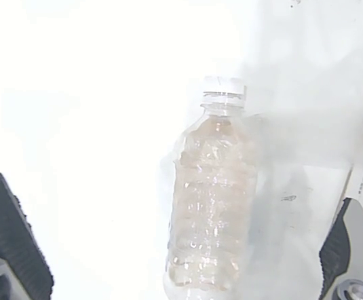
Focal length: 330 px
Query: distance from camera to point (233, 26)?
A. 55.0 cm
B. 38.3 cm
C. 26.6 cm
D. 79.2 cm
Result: C.
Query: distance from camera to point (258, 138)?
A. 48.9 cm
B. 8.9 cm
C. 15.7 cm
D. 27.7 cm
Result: D.
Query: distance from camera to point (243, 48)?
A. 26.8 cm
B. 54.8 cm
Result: A.
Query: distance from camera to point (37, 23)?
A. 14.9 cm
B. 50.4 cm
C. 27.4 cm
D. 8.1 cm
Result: C.
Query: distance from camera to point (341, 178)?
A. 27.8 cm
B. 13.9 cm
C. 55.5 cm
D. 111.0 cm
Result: A.
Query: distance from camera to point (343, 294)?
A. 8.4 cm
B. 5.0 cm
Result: A.
